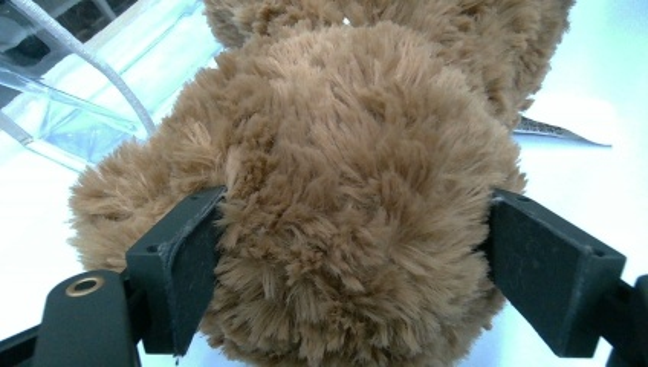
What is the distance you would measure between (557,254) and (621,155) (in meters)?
0.172

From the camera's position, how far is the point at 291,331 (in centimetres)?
7.7

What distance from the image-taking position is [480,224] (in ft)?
0.274

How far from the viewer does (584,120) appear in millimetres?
203

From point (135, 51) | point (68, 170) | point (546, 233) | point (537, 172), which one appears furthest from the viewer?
point (135, 51)

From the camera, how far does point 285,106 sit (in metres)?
0.085

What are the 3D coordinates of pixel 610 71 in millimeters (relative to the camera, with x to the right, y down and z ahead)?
(190, -75, 219)

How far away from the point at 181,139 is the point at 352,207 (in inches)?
1.97

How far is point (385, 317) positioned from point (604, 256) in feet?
0.144

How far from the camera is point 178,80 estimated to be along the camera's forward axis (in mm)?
308

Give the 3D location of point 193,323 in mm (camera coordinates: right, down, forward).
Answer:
(-28, 29, 70)

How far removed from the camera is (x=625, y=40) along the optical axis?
230mm

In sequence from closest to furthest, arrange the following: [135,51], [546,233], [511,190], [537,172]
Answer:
1. [546,233]
2. [511,190]
3. [537,172]
4. [135,51]

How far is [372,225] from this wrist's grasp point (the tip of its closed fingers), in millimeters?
37

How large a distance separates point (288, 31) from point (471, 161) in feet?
0.256

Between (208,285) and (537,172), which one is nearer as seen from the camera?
(208,285)

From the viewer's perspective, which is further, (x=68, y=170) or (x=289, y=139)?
(x=68, y=170)

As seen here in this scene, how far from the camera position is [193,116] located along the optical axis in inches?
3.65

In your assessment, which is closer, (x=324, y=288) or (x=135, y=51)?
(x=324, y=288)

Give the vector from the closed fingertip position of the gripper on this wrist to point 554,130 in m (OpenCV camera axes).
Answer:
(0.132, -0.040, 0.090)

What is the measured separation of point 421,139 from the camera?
3.19 inches

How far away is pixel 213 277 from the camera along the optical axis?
0.078m

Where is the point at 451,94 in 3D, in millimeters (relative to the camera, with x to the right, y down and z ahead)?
(34, -24, 87)

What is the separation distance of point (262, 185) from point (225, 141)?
1.6cm

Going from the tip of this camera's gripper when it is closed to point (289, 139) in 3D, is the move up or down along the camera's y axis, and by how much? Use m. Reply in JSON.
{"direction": "up", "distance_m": 0.018}

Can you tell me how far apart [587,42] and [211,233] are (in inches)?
11.50

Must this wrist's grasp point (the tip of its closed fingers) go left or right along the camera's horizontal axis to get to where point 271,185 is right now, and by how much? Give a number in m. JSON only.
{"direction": "left", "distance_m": 0.022}
